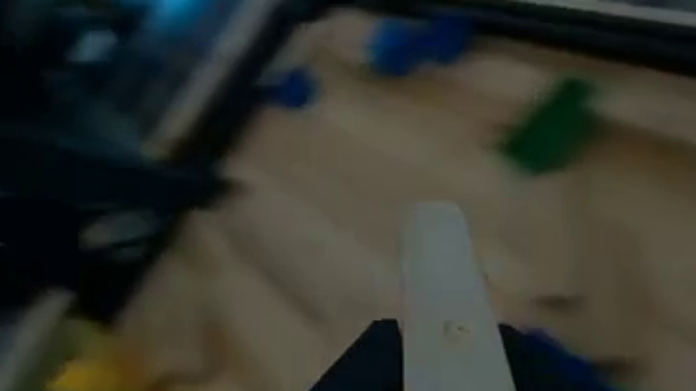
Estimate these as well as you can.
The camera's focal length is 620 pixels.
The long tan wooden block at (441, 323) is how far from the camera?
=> About 9.8 centimeters.
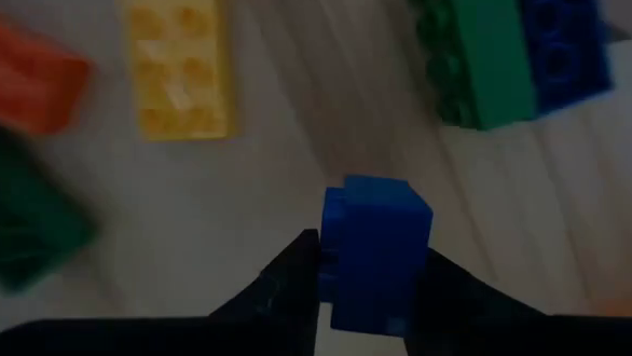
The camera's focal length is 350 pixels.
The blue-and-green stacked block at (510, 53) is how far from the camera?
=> About 11.1 centimeters.
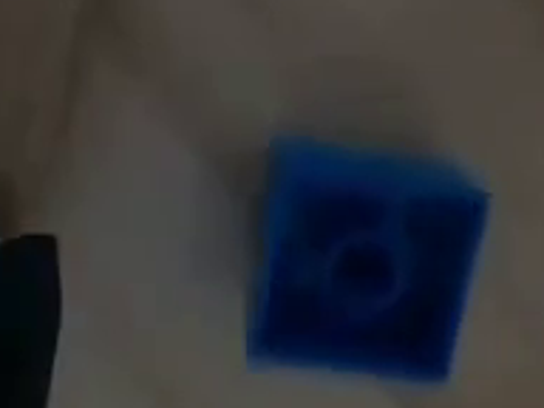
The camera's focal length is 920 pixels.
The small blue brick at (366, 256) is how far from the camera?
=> About 14.1 centimeters.
